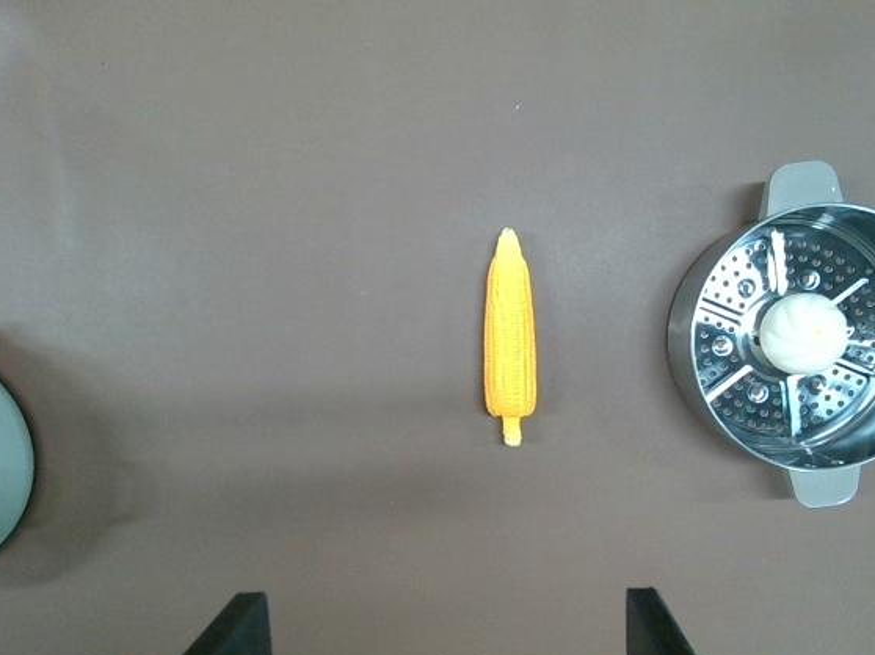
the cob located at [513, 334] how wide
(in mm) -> 49
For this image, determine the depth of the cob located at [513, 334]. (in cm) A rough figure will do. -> 57
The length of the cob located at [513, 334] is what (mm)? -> 210
